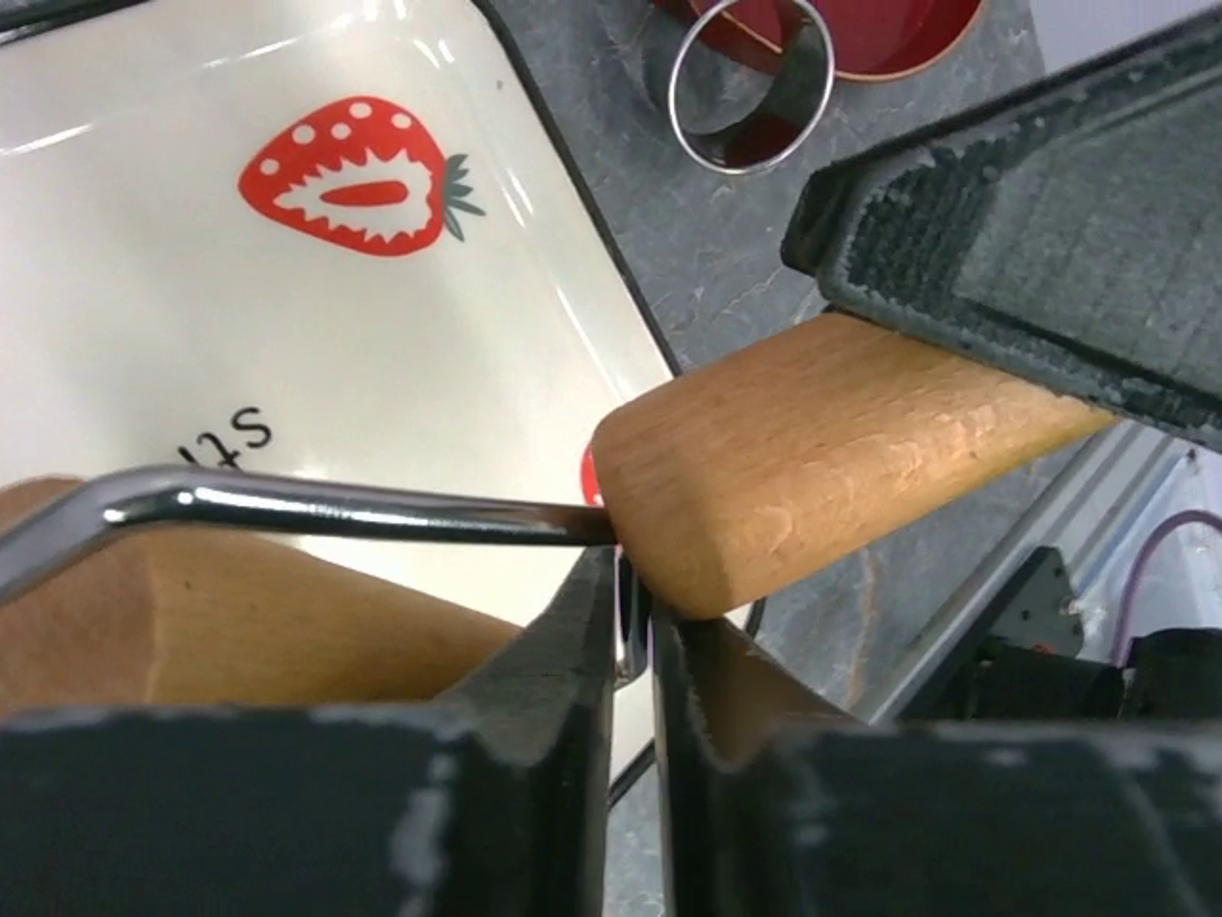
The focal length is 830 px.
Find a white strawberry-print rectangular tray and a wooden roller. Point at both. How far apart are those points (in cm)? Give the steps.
White strawberry-print rectangular tray: at (212, 239), depth: about 21.7 cm
Wooden roller: at (797, 447), depth: about 8.7 cm
Offset across the image: about 14.2 cm
Depth offset = 21.7 - 8.7 = 13.0 cm
Total distance = sqrt(offset across the image^2 + depth offset^2) = sqrt(14.2^2 + 13.0^2) = 19.3 cm
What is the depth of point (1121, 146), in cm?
7.3
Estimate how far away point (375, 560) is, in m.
0.241
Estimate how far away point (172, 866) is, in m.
0.031
